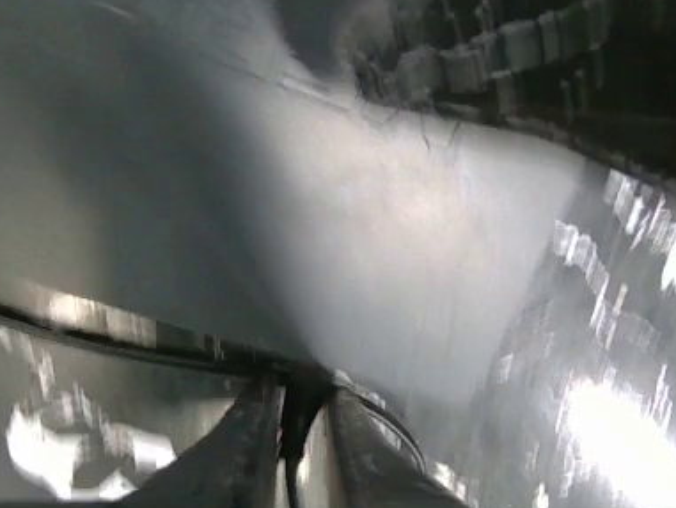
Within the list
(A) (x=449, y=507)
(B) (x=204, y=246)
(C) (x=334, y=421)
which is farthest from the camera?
(B) (x=204, y=246)

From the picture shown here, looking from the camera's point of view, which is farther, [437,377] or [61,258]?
[437,377]

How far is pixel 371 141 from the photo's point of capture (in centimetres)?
14.6

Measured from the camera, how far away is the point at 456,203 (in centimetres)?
15.2

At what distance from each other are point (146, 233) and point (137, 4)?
1.70 inches

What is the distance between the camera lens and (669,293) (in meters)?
0.17

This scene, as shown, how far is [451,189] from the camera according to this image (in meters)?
0.15

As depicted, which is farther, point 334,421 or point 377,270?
point 377,270

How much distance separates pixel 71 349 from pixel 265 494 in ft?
0.22

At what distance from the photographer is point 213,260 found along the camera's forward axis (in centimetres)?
14.5

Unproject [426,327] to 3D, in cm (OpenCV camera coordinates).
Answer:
(2.0, 1.7, 15.8)

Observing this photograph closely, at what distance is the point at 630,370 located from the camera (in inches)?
6.68

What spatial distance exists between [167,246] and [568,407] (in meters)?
0.10

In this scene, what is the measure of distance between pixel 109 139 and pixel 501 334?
0.312 ft

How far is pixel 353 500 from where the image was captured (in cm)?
8.5

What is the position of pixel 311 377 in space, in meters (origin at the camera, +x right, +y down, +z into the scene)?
(-0.006, 0.028, 0.157)

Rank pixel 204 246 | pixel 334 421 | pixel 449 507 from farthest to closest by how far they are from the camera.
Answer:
pixel 204 246, pixel 334 421, pixel 449 507

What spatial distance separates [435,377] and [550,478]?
0.148 ft

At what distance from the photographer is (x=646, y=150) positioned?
0.08 meters

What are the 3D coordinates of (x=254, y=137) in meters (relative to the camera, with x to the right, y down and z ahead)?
(-0.017, -0.023, 0.140)

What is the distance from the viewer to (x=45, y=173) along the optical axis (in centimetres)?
13.4

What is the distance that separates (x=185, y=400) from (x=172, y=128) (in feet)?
0.19

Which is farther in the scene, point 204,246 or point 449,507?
point 204,246
